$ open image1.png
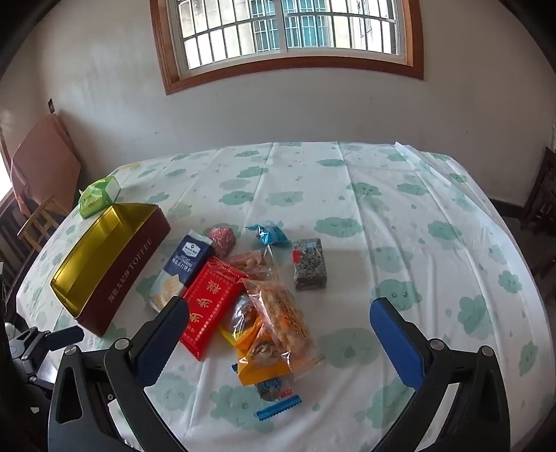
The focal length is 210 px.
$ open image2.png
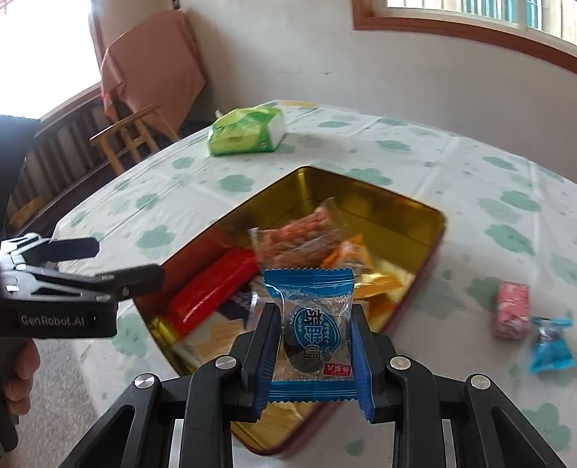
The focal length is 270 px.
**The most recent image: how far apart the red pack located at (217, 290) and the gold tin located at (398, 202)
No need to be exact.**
approx 0.19 meters

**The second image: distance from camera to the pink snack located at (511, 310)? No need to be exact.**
Somewhere near 0.16 meters.

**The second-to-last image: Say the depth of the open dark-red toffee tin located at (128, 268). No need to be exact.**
About 0.26 meters.

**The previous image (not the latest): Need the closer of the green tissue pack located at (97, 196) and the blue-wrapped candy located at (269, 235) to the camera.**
The blue-wrapped candy sits closer.

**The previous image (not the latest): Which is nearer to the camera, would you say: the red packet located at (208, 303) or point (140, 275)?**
The red packet located at (208, 303) is in front.

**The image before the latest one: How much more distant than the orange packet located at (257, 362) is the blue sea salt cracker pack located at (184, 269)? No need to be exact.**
Roughly 0.09 meters.

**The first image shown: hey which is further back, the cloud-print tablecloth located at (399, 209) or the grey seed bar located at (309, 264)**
The cloud-print tablecloth is the more distant one.

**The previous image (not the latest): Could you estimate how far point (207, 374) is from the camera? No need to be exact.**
About 0.18 meters.

